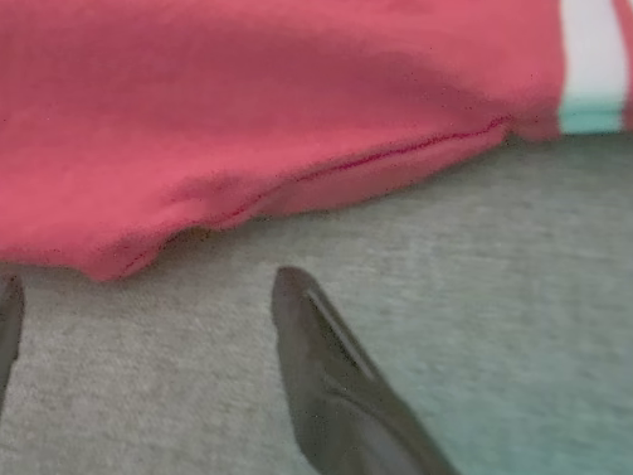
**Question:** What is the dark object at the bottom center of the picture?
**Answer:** A gripper finger

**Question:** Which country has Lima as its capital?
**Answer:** Peru

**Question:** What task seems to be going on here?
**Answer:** Handling a piece of cloth, perhaps to grasp or fold it

**Question:** How far does the camera sit from point 439,389? Reply in plain English.
**Answer:** Depth: 10.7 centimeters.

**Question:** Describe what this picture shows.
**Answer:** A reddish-pink piece of fabric with a white and teal stripe lies on a grey woven surface, with two dark gripper fingers near its edge.

**Question:** How far from the camera would you say the garment at pixel 115,53 is? Reply in plain English.
**Answer:** It's 12.7 centimeters away.

